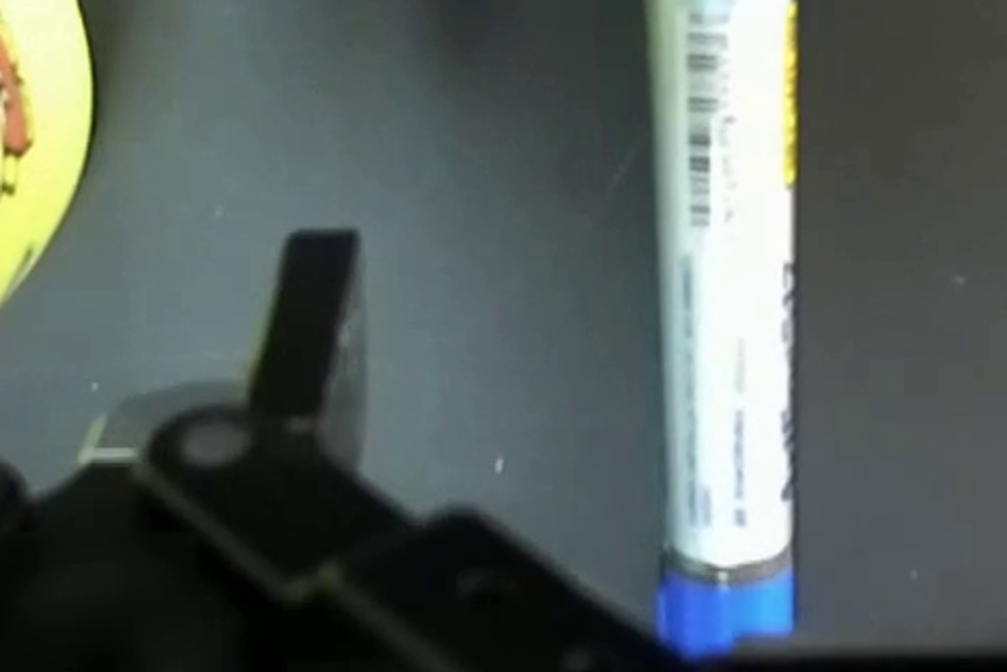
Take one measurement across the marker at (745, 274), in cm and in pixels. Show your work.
Real size ~ 1.7 cm
Edges: (659, 274), (795, 274)
Apparent size = 795 - 659 = 136 px
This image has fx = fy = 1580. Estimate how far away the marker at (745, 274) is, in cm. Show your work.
Distance from the camera = focal length * real size / apparent size = 1580 * 1.7 / 136 = 19.8 cm
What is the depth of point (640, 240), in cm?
21.9
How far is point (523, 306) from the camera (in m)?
0.223
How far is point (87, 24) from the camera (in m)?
0.212
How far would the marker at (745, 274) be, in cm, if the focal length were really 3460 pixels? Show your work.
Distance from the camera = focal length * real size / apparent size = 3460 * 1.7 / 136 = 43.2 cm
